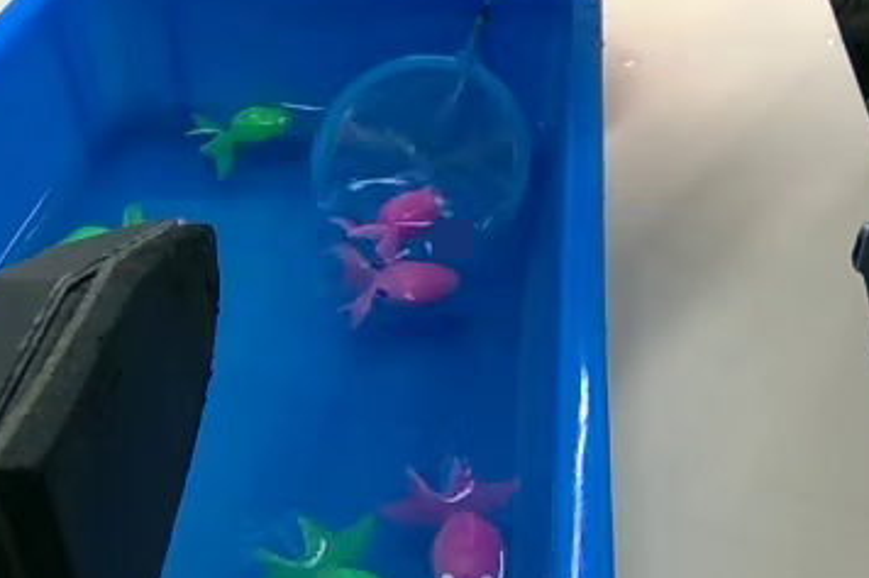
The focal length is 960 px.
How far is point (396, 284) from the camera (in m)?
0.290
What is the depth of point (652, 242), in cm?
34.4
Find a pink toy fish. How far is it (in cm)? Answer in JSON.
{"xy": [406, 284], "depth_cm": 28.9}
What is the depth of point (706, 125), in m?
0.410
